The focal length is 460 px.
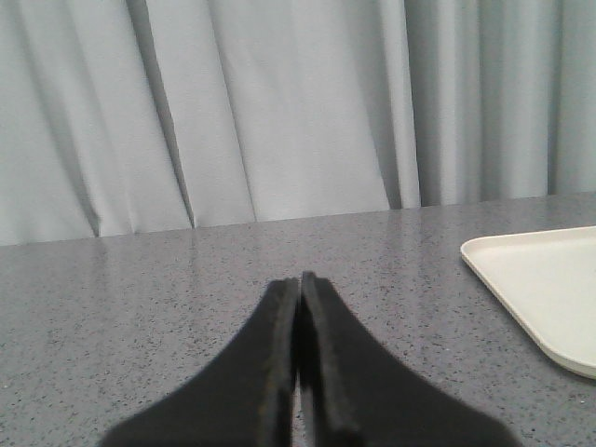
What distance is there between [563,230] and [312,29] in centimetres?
36.7

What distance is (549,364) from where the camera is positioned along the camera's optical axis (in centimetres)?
27.6

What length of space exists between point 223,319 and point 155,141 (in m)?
0.33

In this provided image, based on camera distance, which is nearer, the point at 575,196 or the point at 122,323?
the point at 122,323

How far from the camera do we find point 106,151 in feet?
2.07

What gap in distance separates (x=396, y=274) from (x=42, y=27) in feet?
1.77

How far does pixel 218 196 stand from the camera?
634 mm

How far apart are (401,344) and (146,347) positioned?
0.19 metres

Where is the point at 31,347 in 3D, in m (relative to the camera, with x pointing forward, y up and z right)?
(0.366, -0.115, -0.213)

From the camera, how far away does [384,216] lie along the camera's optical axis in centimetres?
60.6

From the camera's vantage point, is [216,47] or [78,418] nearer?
[78,418]

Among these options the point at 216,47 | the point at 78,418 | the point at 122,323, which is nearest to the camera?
the point at 78,418

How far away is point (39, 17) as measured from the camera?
59.1 cm

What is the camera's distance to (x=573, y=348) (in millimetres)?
284

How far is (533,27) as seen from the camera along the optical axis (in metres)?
0.58

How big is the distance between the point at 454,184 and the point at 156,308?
0.43m

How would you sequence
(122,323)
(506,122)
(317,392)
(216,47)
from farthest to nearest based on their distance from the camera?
1. (506,122)
2. (216,47)
3. (122,323)
4. (317,392)

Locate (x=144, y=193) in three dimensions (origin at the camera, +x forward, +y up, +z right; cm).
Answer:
(63.5, 1.3, -21.3)

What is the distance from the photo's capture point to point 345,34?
585 mm

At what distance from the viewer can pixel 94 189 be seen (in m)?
0.65

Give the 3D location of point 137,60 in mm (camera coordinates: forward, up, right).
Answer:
(594, 183, -208)

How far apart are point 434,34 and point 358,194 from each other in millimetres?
231
